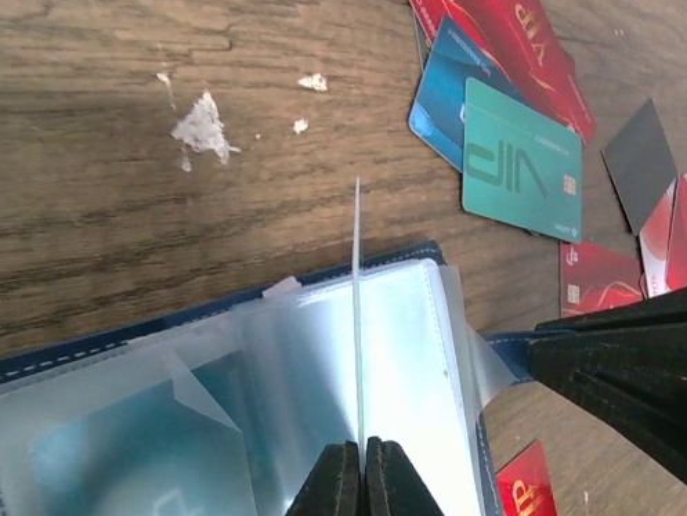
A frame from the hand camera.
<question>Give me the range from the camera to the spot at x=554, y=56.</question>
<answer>approx. 10.3 in</answer>
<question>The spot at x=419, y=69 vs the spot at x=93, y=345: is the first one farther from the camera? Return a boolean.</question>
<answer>true</answer>
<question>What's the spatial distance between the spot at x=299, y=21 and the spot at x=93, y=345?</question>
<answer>approx. 4.4 in</answer>
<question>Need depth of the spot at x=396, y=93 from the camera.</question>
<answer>approx. 7.5 in</answer>
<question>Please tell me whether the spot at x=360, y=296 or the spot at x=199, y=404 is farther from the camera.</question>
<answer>the spot at x=360, y=296</answer>
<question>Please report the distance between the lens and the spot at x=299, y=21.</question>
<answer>approx. 6.6 in</answer>
